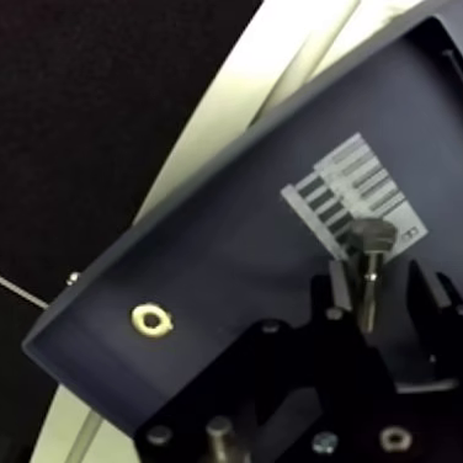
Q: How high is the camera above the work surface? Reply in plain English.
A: The camera is at 17.2 centimetres.
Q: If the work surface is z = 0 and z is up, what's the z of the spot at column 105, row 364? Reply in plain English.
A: Its height is 1.5 centimetres.
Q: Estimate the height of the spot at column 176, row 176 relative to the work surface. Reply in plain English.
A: It's 0.0 centimetres up.
